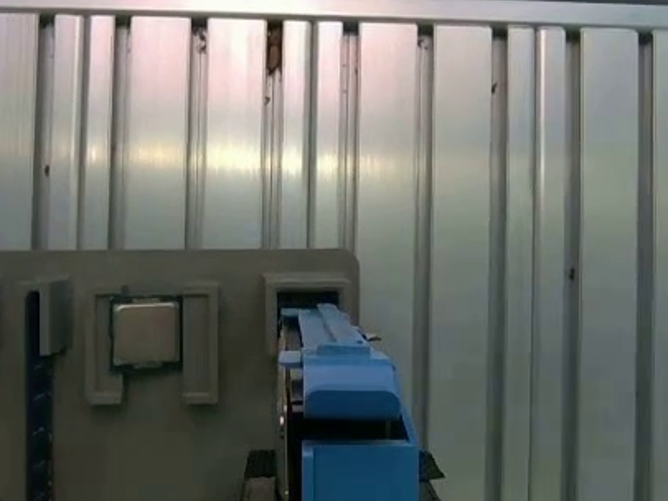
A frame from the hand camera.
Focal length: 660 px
What width must the gripper clear to close on the square chip?
1.3 inches
Please estimate how far the square chip at column 145, row 335 lies from the blue carrier at column 347, row 458.
8.7 inches
Seen from the camera, which is farther off, the blue carrier or the square chip?
the square chip
